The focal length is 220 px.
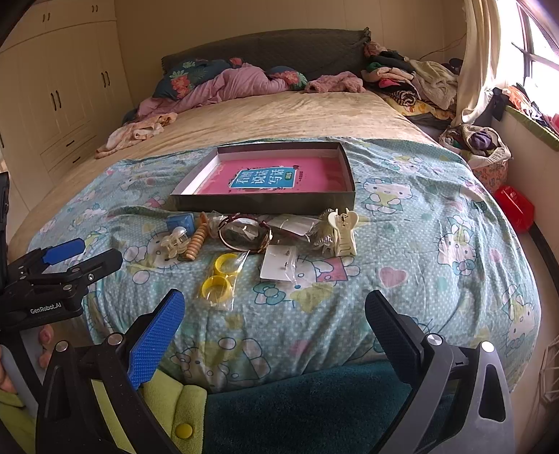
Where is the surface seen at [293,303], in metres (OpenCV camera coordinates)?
(0.015, 0.083, 0.231)

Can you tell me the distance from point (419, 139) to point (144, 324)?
80.1 cm

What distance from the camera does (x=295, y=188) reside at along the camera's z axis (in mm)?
390

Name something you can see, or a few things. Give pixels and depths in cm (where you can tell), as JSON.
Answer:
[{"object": "shallow dark box", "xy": [262, 205], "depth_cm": 33.2}, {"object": "tan spiral hair tie", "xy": [197, 242]}, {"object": "small blue box", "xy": [180, 221], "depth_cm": 31.0}, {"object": "earring card", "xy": [280, 264], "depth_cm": 26.9}, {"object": "bag", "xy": [219, 277], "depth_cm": 25.4}, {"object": "pearl hair clip", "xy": [175, 241], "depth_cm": 29.4}]

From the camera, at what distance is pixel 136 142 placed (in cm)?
92.8

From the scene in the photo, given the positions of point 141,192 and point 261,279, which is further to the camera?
point 141,192

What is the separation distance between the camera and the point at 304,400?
0.146 metres

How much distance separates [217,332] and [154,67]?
298.1 centimetres

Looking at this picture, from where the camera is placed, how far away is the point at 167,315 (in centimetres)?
9.1

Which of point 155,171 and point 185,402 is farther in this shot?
point 155,171

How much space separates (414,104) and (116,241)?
1.851 m

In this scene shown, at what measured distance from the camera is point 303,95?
122.7 cm

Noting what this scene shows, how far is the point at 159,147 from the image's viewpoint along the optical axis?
72.4cm

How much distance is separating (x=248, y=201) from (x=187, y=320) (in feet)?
0.623

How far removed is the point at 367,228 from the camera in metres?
0.303

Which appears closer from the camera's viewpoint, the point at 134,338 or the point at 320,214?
the point at 134,338

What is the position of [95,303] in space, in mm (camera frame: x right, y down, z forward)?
(-302, 125, 254)

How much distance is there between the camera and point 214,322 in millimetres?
226
